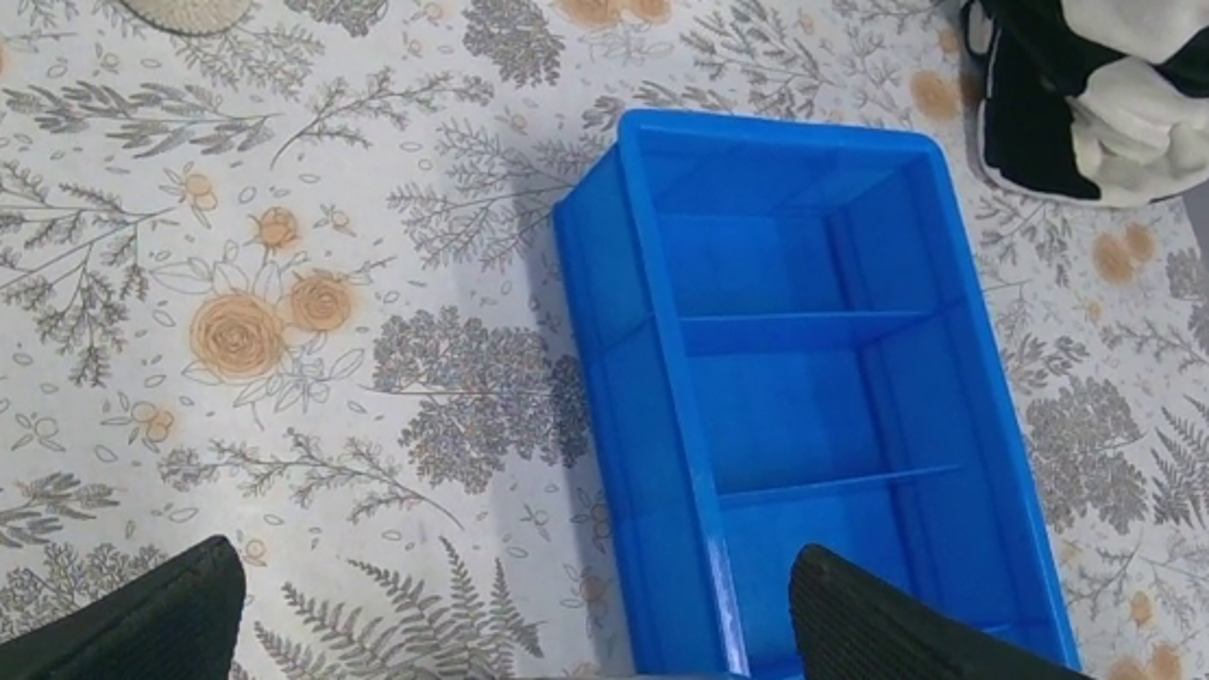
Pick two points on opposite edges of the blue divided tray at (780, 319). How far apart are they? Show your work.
Actual size ≈ 20.6 cm
Opposite edges: (598, 437), (998, 363)
Size in the image = √((998 - 598)² + (437 - 363)²) = 407 px
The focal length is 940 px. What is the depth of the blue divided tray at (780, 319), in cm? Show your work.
Distance = focal length · actual size / size in the image = 940 · 20.6 / 407 = 47.6 cm
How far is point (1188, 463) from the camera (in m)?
0.649
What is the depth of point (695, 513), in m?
0.378
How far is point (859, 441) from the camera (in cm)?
52.7
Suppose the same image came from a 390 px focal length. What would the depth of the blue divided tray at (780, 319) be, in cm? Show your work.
Distance = focal length · actual size / size in the image = 390 · 20.6 / 407 = 19.7 cm
